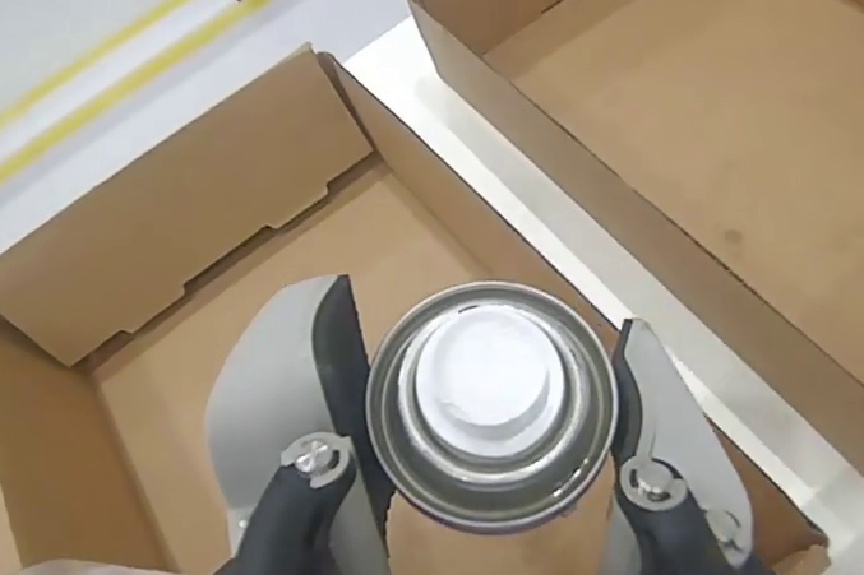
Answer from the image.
**I'd like to know the width of the spray can. I need it in meters. A rough figure will do. Answer in JSON.**
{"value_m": 0.05}

**Estimate how far from the lens the spray can is. I need it in meters. A rough figure will do. Answer in JSON.**
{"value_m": 0.11}

